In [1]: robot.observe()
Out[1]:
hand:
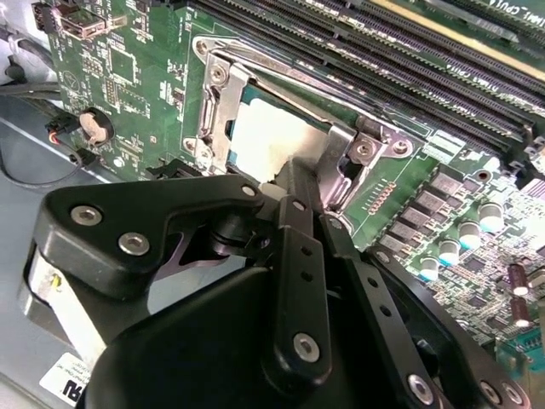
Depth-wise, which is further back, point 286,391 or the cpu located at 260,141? the cpu located at 260,141
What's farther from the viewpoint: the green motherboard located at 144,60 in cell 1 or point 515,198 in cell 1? the green motherboard located at 144,60 in cell 1
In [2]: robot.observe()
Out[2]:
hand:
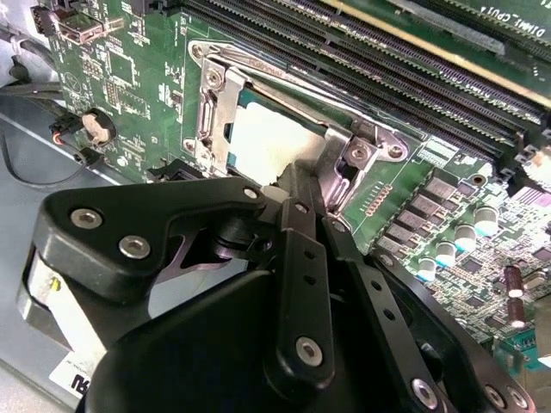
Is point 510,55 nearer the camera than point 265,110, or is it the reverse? point 510,55
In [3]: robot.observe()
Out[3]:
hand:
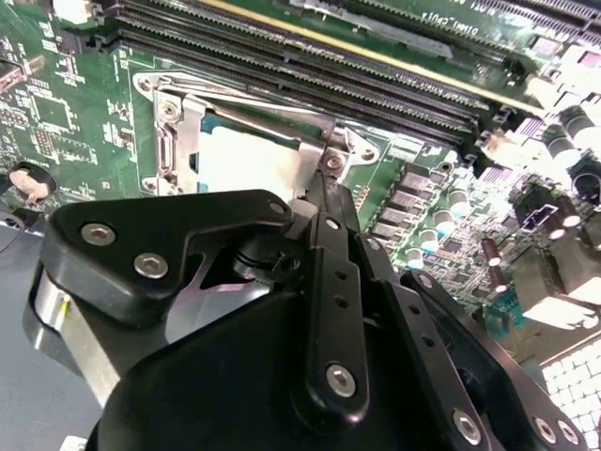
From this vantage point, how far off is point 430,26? 4.6 in
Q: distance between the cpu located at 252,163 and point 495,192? 4.1 in
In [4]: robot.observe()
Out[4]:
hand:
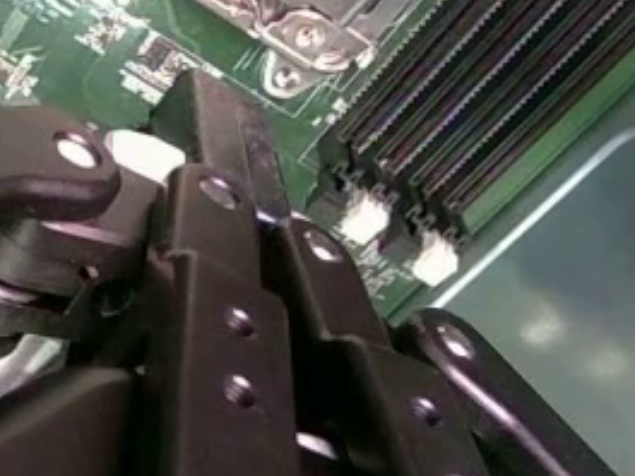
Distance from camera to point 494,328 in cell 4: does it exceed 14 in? no
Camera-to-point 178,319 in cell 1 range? 2.6 in
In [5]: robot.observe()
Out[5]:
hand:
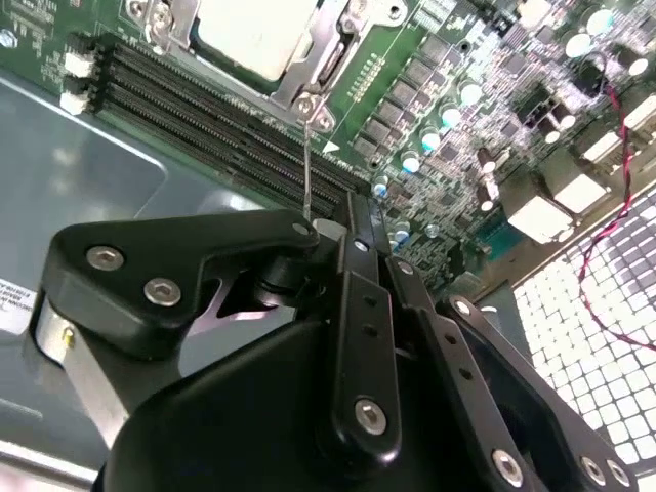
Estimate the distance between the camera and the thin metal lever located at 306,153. 8.0 in
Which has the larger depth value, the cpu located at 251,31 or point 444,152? point 444,152
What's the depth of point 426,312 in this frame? 4.0 in
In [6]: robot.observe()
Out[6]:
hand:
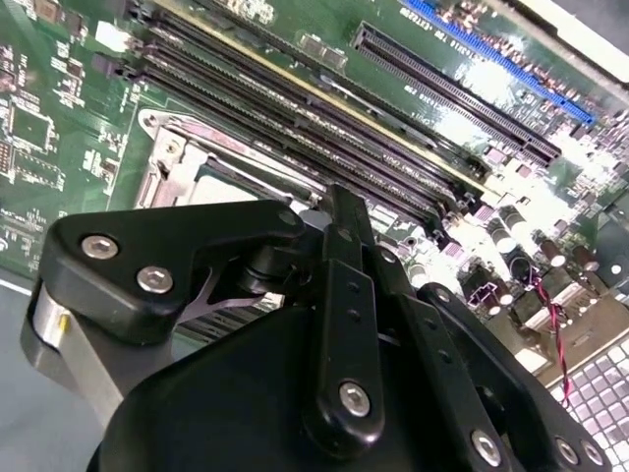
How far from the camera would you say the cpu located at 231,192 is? 6.6 in
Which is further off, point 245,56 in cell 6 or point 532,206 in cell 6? point 532,206 in cell 6
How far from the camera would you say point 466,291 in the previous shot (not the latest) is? 8.7 in
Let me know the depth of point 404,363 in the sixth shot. 3.5 in
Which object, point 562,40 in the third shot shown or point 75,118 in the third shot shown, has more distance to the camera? point 75,118 in the third shot shown
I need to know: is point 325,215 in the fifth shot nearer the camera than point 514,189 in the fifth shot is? no
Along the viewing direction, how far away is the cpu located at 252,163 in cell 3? 6.2 in
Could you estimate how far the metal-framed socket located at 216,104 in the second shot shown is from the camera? 6.2 in
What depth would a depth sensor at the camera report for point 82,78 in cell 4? 8.0 in
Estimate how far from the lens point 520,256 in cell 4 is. 9.0 in
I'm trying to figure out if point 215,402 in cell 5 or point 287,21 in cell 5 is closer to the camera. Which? point 215,402 in cell 5
